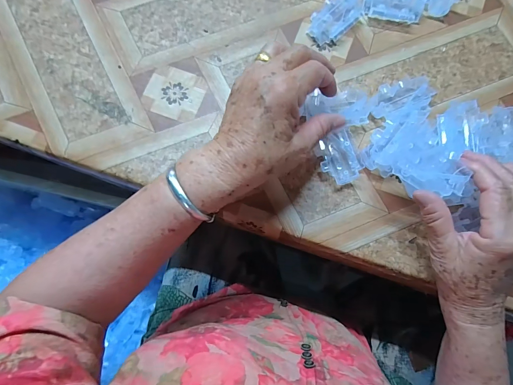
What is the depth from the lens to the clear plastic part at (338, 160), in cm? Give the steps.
Edges: (329, 133), (348, 183)
Physical size across the view ≈ 5.7 cm
Size in the image = √((348 − 329)² + (183 − 133)²) = 53 px
Focal length ≈ 300 px
Distance = focal length × physical size ÷ size in the image = 300 × 5.7 ÷ 53 = 32.3 cm
